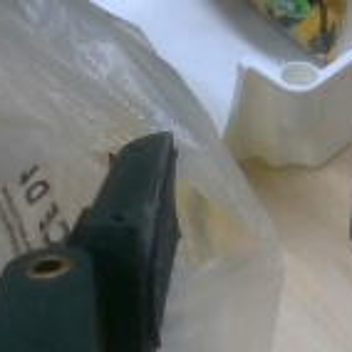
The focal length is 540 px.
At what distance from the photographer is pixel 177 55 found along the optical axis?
364 millimetres

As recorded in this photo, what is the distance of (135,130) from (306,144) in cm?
13.0

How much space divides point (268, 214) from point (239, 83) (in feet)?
0.249

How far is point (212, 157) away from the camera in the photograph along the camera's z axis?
0.489 feet

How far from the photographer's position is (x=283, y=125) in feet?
0.789

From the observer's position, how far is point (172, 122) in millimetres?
158

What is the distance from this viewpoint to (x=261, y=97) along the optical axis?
24.0 cm

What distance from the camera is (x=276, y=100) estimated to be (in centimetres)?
22.9

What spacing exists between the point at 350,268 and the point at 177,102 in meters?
0.133

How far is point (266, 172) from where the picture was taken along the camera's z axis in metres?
0.292

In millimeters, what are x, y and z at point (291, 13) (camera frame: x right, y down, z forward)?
(71, -99, 318)

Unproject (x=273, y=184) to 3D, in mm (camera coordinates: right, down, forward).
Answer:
(53, 4, 286)

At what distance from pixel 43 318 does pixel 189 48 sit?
12.77 inches

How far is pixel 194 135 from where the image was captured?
0.157 metres

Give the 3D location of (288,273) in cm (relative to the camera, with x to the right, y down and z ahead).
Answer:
(5.3, 4.6, 25.3)

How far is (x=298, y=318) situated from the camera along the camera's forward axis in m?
0.238
